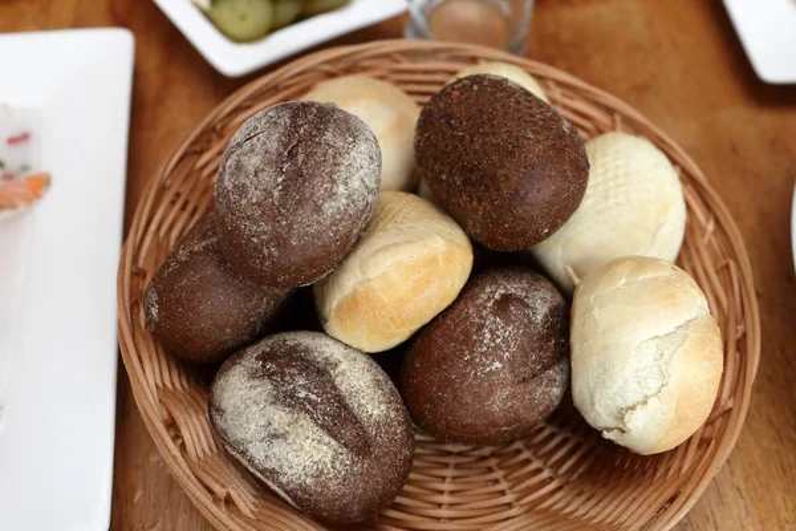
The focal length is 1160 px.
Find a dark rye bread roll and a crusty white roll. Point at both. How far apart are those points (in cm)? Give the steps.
Dark rye bread roll: pixel (316, 425), depth ≈ 45.2 cm
Crusty white roll: pixel (644, 353), depth ≈ 45.7 cm
Offset in the image plane ≈ 13.2 cm
Depth offset = 45.7 − 45.2 = 0.5 cm
Distance = √(offset in the image plane² + depth offset²) = √(13.2² + 0.5²) = 13.2 cm
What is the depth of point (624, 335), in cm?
46.1
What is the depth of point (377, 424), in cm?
46.0
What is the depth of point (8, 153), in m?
0.60
